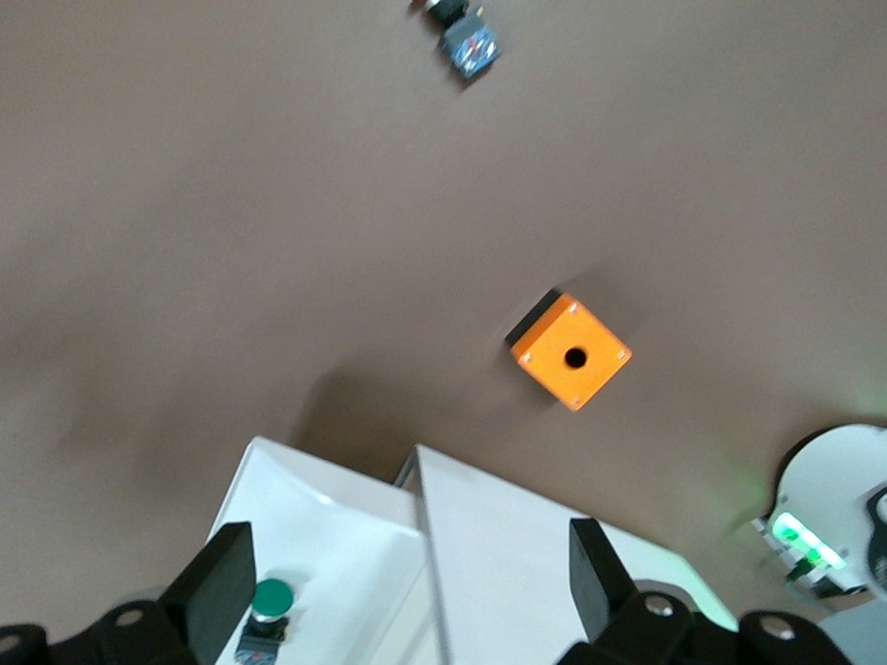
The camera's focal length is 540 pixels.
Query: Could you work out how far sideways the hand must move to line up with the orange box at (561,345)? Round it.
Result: Close to 11 cm right.
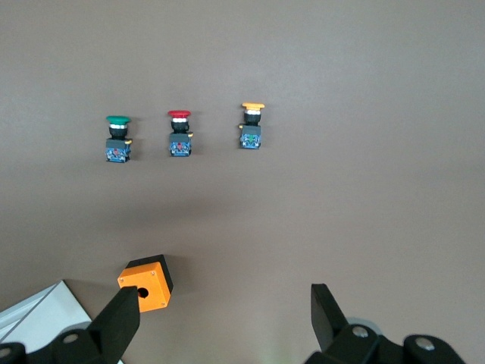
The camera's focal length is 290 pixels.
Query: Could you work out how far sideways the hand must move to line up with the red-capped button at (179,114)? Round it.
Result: Close to 9 cm left.
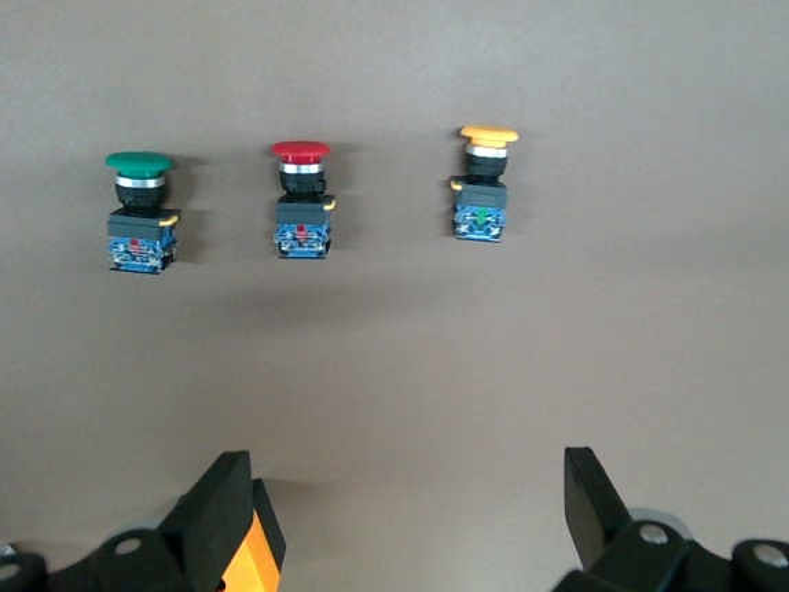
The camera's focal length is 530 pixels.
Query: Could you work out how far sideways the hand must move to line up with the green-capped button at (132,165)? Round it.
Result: Close to 18 cm left.
